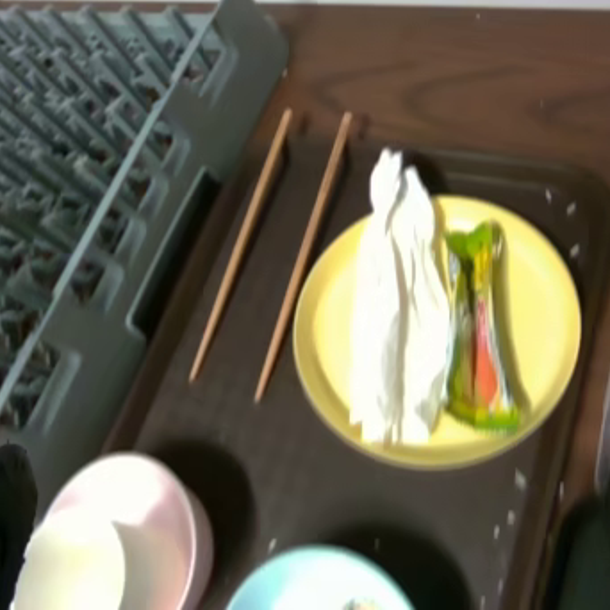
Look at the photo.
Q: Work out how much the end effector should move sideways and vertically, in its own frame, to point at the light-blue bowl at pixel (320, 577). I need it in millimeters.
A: 4 to the right and 217 down
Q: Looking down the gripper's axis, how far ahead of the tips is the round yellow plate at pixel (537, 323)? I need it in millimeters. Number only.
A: 247
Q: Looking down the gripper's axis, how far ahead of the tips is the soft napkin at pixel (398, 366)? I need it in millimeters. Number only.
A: 247
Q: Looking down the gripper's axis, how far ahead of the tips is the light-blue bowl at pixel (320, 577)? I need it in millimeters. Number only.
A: 160
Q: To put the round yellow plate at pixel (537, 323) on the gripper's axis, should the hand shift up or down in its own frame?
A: down
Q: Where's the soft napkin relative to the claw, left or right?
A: right
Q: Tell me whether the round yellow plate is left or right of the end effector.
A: right
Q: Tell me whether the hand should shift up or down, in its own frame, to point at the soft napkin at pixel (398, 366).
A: down
